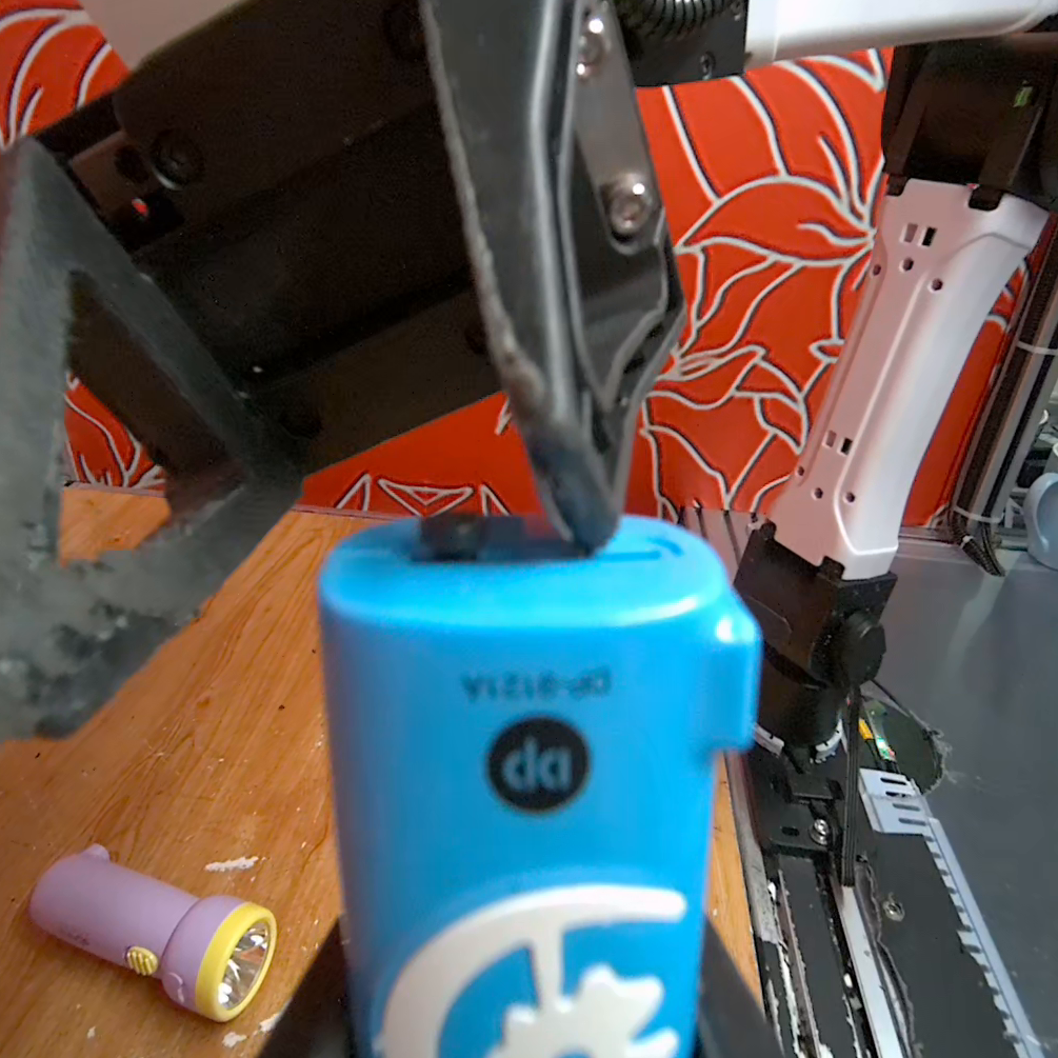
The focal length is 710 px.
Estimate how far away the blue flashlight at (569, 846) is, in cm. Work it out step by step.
True size ~ 3.3 cm
Opposite edges: (340, 850), (709, 845)
Size in pixels = sqrt((709 - 340)**2 + (850 - 845)**2) = 369 px
Distance from the camera = focal length * true size / size in pixels = 710 * 3.3 / 369 = 6.3 cm
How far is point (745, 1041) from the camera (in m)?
0.070
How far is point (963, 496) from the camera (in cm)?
71.6
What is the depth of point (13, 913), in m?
0.376
